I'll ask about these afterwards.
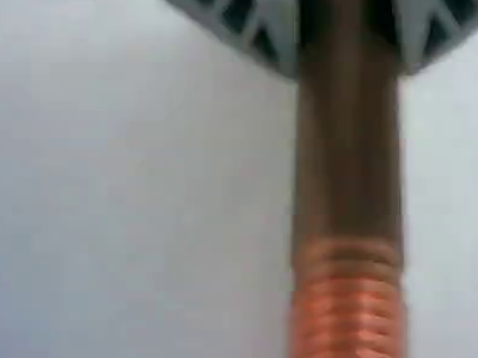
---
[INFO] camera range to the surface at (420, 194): 14 centimeters
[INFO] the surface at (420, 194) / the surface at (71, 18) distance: 10 centimeters
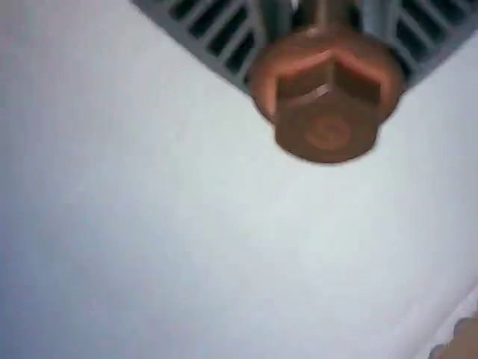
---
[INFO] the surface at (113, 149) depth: 33 centimeters
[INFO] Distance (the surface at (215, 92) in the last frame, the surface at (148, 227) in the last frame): 14 centimeters
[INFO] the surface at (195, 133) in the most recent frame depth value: 30 centimeters
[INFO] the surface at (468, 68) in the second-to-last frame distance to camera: 12 centimeters
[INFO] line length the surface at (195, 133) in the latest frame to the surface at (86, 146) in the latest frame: 12 centimeters
